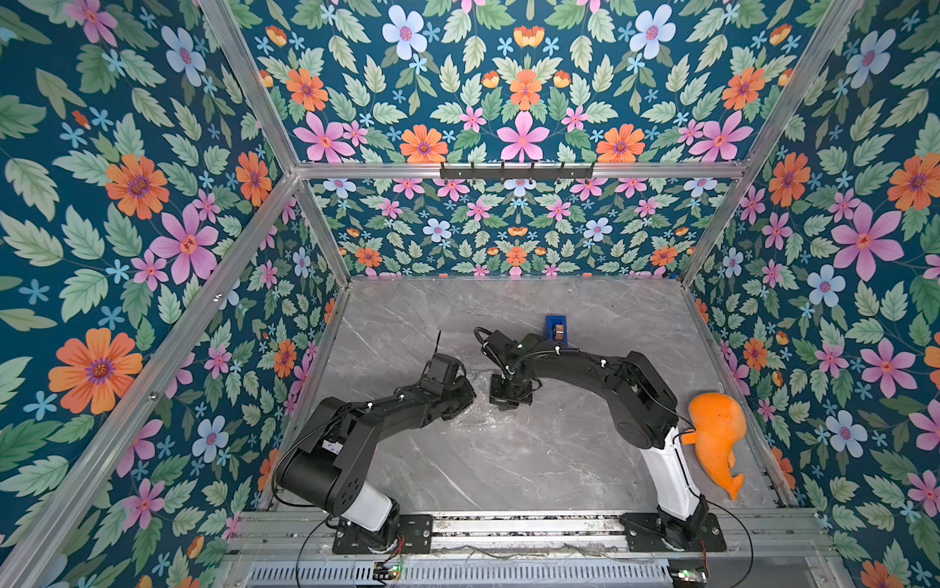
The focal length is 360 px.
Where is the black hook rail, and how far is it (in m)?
(503, 173), 0.936 m
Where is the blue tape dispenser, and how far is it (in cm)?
(559, 326), 100.8 cm
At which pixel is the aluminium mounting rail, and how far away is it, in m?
(253, 535), 0.767 m
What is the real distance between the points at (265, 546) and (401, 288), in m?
0.748
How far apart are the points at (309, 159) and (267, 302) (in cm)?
38.7
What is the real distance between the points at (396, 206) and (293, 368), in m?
0.540
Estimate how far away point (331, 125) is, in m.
0.873
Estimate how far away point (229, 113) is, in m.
0.750
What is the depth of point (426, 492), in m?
0.806
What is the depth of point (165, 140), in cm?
61.1
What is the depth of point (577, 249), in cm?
117.9
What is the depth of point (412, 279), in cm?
126.3
